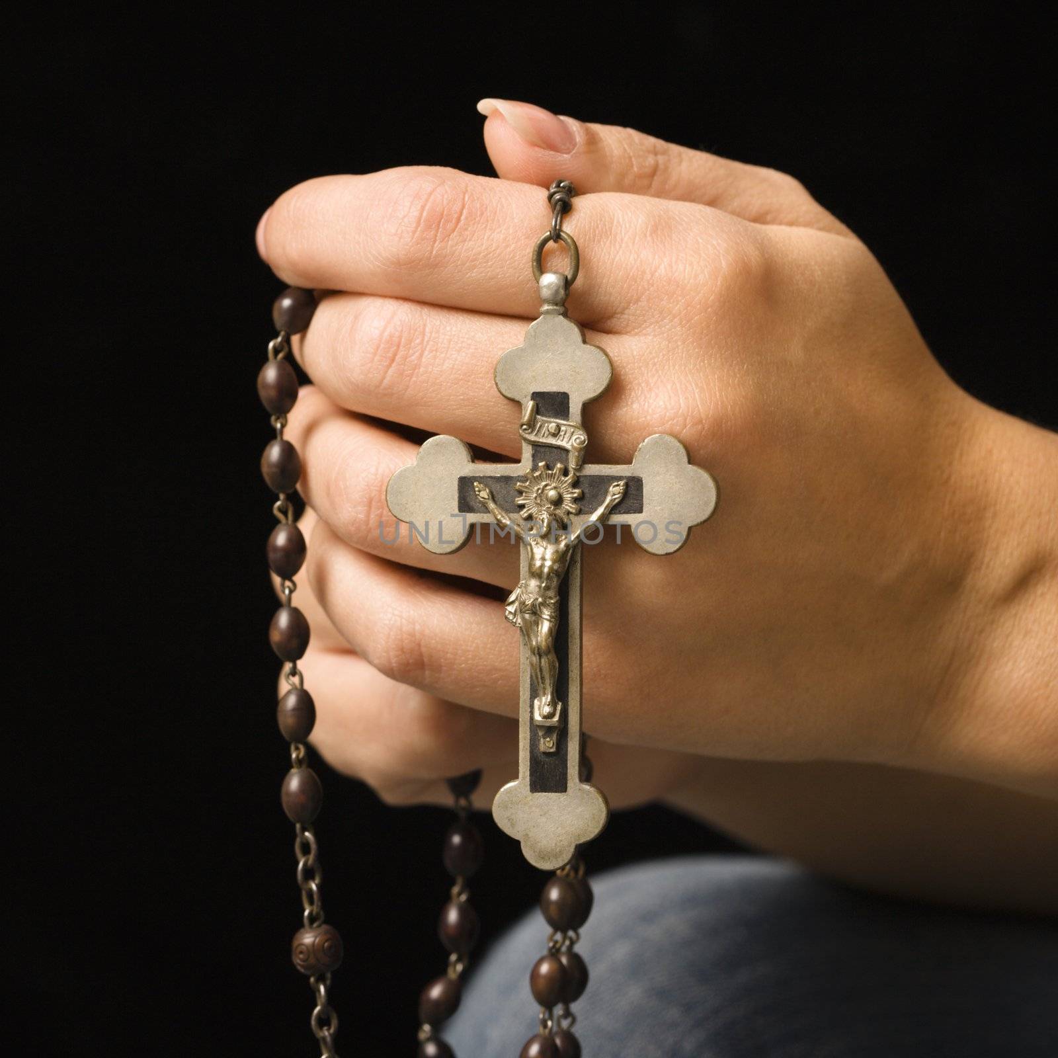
The actual length of the figure of jesus near (544, 570) is close to 3.9 cm.
The span of the crucifix near (550, 547) along its longest direction is 8.7 cm.
The breadth of the crucifix near (550, 547) is about 4.0 cm.
From where the picture was taken, the figure of jesus near (544, 570) is about 24.1 cm away.
